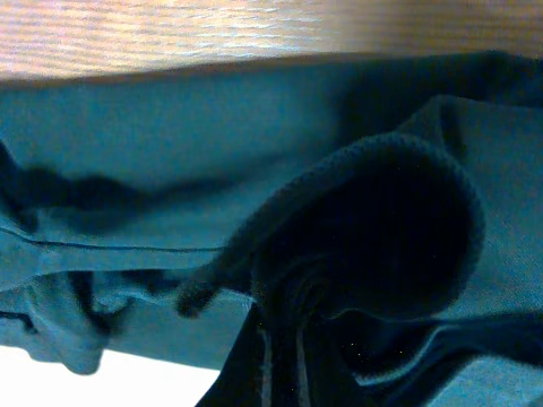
What's the z-distance of pixel (x=67, y=95) from the camera?
165 mm
how far away is pixel (x=509, y=69) from the camera in this shot
130 mm
Give the depth of pixel (x=40, y=358) relative to the camera.
202 mm
What's the length of the vector from pixel (x=509, y=69) to pixel (x=67, y=95)?
182 mm
